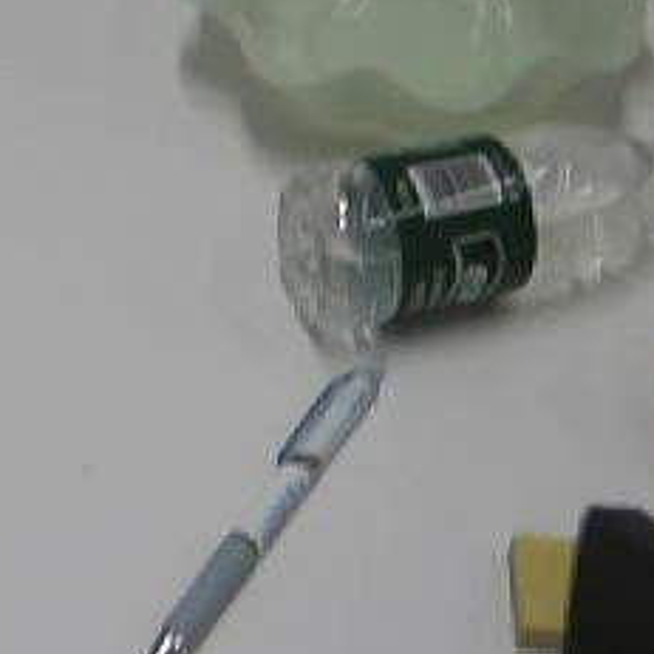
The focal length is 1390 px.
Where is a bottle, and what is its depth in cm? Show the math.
Pixel: (545, 210)
Endpoints: (485, 138), (523, 292)
Apparent size = √((523 - 485)² + (292 - 138)²) = 159 px
Real size ≈ 5.7 cm
Distance from the camera = focal length × real size / apparent size = 1390 × 5.7 / 159 = 49.8 cm
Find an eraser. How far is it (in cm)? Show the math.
Pixel: (539, 559)
Endpoints: (542, 539), (542, 649)
Apparent size = 649 - 539 = 110 px
Real size ≈ 3.4 cm
Distance from the camera = focal length × real size / apparent size = 1390 × 3.4 / 110 = 43.0 cm
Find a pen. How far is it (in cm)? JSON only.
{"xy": [343, 403], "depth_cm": 48.0}
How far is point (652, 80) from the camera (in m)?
0.627
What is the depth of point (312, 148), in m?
0.584
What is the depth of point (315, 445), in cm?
46.5
